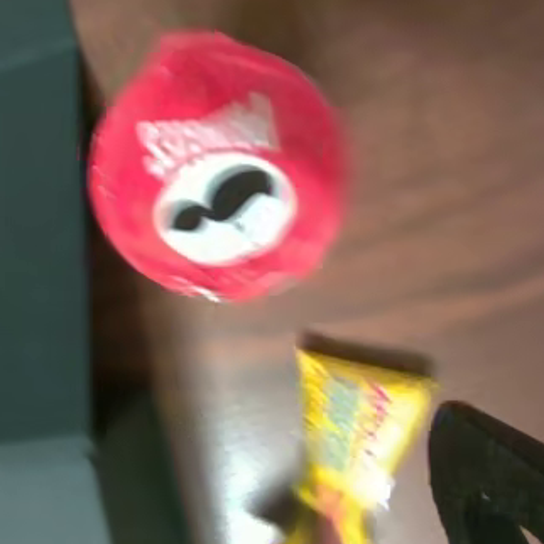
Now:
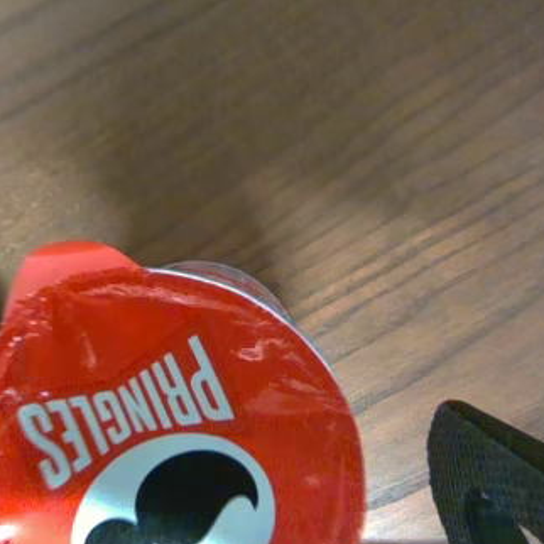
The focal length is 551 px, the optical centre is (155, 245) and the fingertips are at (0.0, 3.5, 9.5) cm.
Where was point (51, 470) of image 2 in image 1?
[152, 162]
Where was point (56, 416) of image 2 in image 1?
[160, 129]
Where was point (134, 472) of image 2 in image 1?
[205, 171]
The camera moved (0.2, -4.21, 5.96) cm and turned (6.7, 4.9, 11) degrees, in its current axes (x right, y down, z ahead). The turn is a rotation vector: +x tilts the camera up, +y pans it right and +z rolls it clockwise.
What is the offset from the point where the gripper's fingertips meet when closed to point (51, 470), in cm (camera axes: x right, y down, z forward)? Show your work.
In image 1: (152, 162)
Lens distortion: small
With the camera's turn undone = (152, 162) rotated by (-6.7, -4.9, -11) degrees = (96, 233)
Parallax in y = 233 - 470 = -237 px
Pixels from centre = 233 - 245 = -12 px
Depth = (focal length × move down - pixels from centre × move ahead) / parallax = (551 × (-4.21) - (-12) × 5.96) / (-237) = (-2319.71 - (-71.52)) / (-237) = -2248.19 / (-237) = 9.5 cm
Right of the camera = (x - centre x) × depth / focal length = (51 - 155) × 9.5 / 551 = -1.8 cm
Down from the camera = (y - centre y) × depth / focal length = (470 - 245) × 9.5 / 551 = 3.9 cm
Offset = (right, down, depth) - fingertips = (-1.8, 3.9, 9.5) - (0.0, 3.5, 9.5) = (-1.8, 0.4, 0.0) cm
Is that point where the fingertips would close? yes
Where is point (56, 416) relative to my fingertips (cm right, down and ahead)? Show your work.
In image 1: (160, 129)
Lens distortion: small
With the camera's turn undone = (160, 129) rotated by (-6.7, -4.9, -11) degrees = (97, 200)
Parallax in y = 200 - 416 = -216 px
Pixels from centre = 200 - 245 = -45 px
Depth = (focal length × move down - pixels from centre × move ahead) / parallax = (551 × (-4.21) - (-45) × 5.96) / (-216) = (-2319.71 - (-268.2)) / (-216) = -2051.51 / (-216) = 9.5 cm
Right of the camera = (x - centre x) × depth / focal length = (56 - 155) × 9.5 / 551 = -1.7 cm
Down from the camera = (y - centre y) × depth / focal length = (416 - 245) × 9.5 / 551 = 2.9 cm
Offset = (right, down, depth) - fingertips = (-1.7, 2.9, 9.5) - (0.0, 3.5, 9.5) = (-1.7, -0.6, 0.0) cm
Is that point where the fingertips would close? yes
